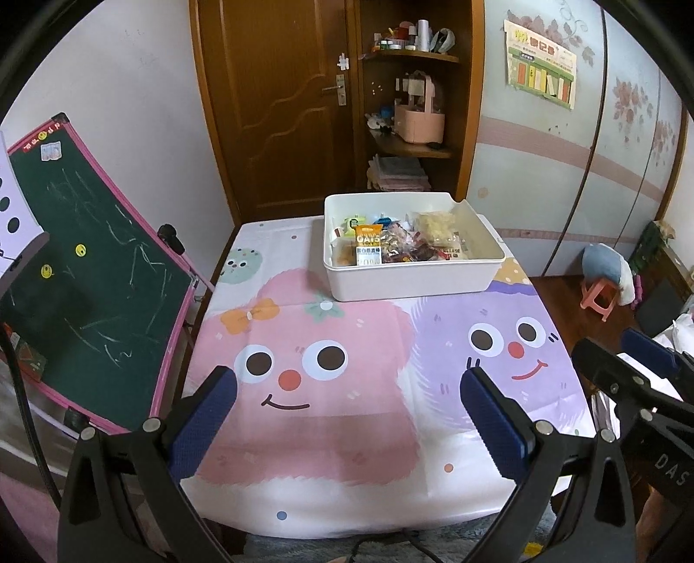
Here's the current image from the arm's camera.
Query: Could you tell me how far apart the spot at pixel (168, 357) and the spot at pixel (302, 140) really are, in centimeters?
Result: 136.4 centimeters.
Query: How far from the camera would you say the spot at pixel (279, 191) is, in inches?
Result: 63.6 inches.
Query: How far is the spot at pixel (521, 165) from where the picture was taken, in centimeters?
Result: 87.4 centimeters.
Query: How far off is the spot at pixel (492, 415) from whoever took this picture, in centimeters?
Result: 7.7 centimeters.
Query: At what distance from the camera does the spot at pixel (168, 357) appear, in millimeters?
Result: 545 millimeters.
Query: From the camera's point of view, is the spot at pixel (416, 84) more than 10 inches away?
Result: Yes.
